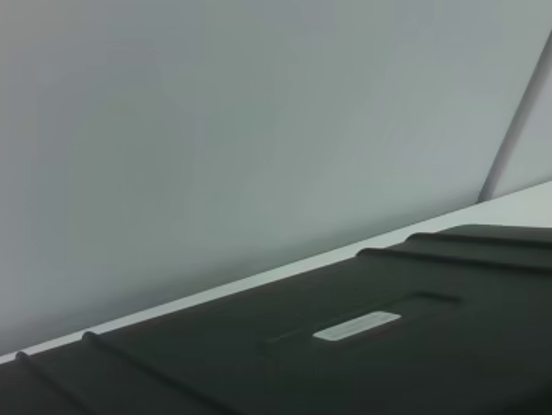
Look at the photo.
**Camera-to-point 147,205 range? Give it in cm. Spell it out.**
Fifty-one centimetres.

**Estimate the camera's range to point 272,233. Give it in cm. Spell it out.**
Fifty-eight centimetres.

**Quick one: depth of point 0,192? Give it in cm. Spell it out.**
Forty-five centimetres.

**What distance is point 305,110 from the camera at? Give it in cm. Spell it out.**
Fifty-two centimetres.

**Find the distance between point 130,93 and the camera. Give it in cm. Spell it out.**
Forty-five centimetres.

